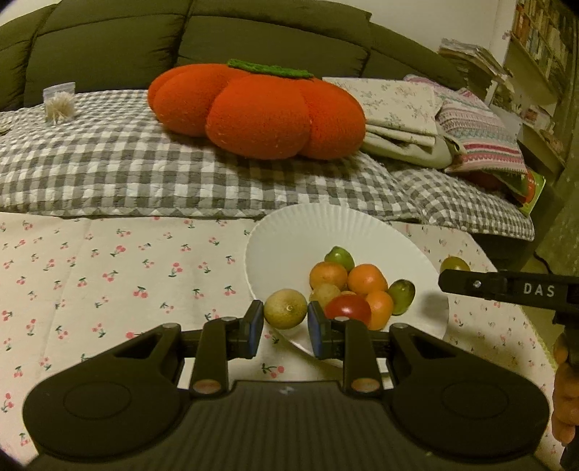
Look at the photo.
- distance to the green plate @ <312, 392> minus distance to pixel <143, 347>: Not found.
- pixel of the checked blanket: <109, 163>
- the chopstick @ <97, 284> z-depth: Not in this picture.
